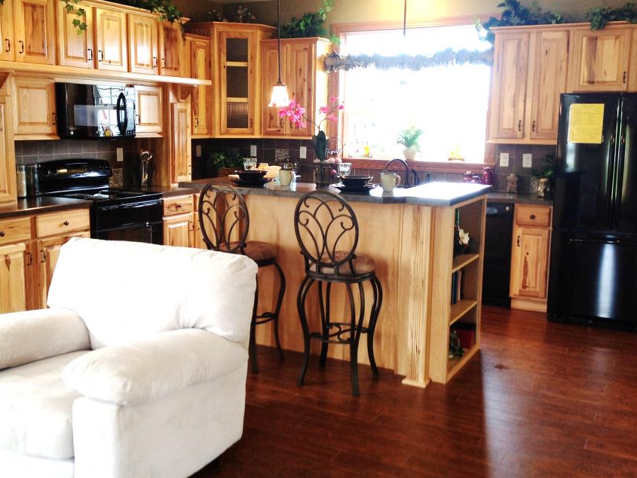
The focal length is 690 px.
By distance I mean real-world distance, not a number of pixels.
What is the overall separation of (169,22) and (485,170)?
2943mm

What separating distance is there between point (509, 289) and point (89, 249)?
3.51 m

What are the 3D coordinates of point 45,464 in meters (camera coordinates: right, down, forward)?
(-0.93, 0.77, 2.36)

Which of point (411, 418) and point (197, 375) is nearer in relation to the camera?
point (197, 375)

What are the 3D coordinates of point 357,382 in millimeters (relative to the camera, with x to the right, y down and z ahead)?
(205, 754, 3668)

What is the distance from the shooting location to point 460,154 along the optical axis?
6.13 metres

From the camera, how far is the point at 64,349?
9.49 feet

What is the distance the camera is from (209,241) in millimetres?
4047

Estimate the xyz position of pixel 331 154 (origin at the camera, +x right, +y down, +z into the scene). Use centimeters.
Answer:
(12, -79, 647)

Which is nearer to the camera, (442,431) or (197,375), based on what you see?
(197,375)

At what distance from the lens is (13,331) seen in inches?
107

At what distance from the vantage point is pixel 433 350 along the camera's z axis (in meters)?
3.85

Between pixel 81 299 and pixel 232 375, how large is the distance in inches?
30.5

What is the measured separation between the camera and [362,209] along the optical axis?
3946 mm

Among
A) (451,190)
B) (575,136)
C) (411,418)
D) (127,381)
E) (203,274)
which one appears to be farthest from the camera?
(575,136)

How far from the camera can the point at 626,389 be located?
3.86m

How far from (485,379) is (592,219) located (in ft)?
5.79

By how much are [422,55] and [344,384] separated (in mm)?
3372

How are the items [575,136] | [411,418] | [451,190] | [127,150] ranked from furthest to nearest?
[127,150], [575,136], [451,190], [411,418]

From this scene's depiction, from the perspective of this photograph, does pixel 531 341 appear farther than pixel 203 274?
Yes

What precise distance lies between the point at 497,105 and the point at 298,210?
267 cm

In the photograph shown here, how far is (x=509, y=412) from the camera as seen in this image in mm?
3515

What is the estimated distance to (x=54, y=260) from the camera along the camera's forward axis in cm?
476
